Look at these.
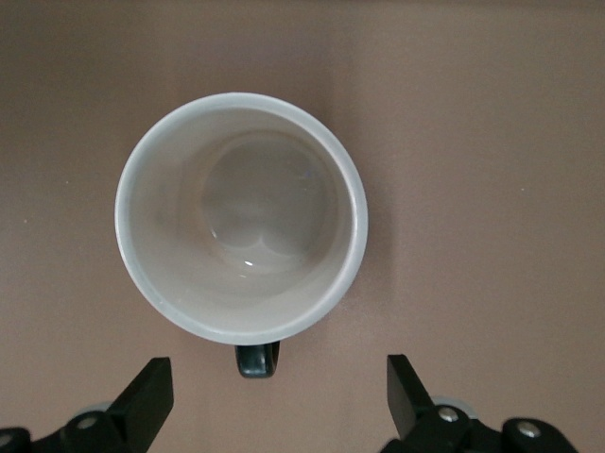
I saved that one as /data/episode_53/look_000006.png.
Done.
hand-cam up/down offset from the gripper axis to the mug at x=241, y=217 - Up: 0.06 meters
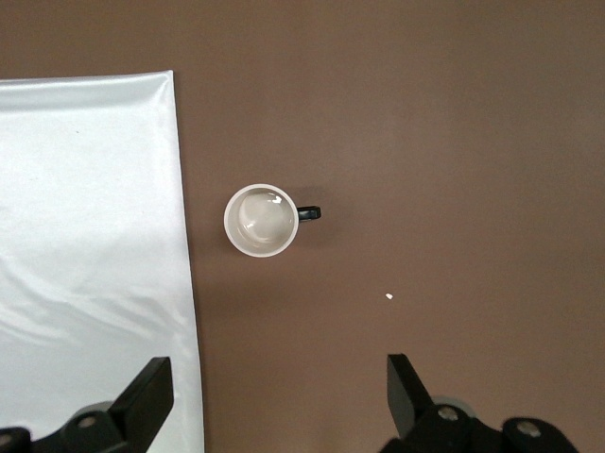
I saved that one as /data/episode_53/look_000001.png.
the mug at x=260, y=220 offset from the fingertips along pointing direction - 0.39 meters
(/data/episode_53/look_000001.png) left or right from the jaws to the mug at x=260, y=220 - Left
